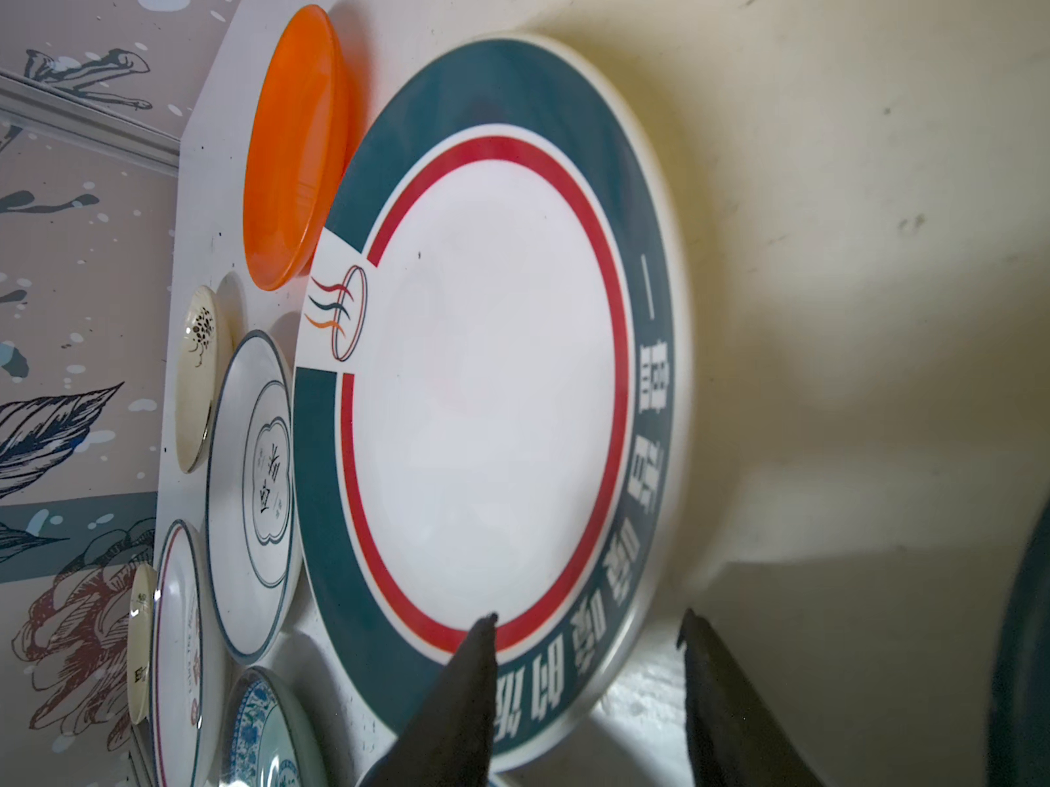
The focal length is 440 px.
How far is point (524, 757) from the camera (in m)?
0.101
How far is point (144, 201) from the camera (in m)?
0.637
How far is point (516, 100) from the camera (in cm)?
12.7
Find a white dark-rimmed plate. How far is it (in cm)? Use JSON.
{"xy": [249, 520], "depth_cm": 31.0}
